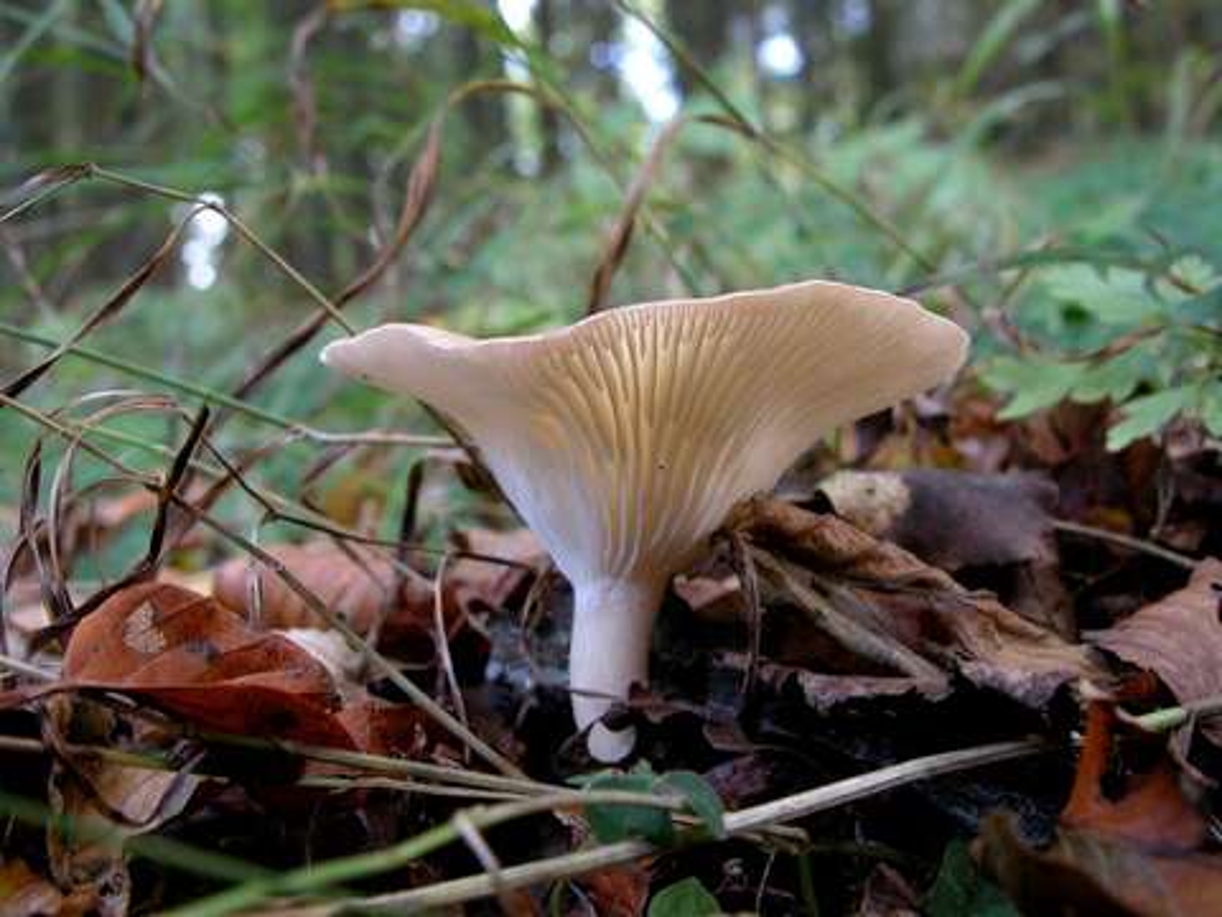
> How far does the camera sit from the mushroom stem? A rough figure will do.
20 centimetres
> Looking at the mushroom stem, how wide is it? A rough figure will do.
1 centimetre
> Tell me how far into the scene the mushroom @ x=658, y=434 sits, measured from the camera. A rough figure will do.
19 centimetres
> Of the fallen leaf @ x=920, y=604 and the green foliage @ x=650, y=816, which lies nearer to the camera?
The green foliage
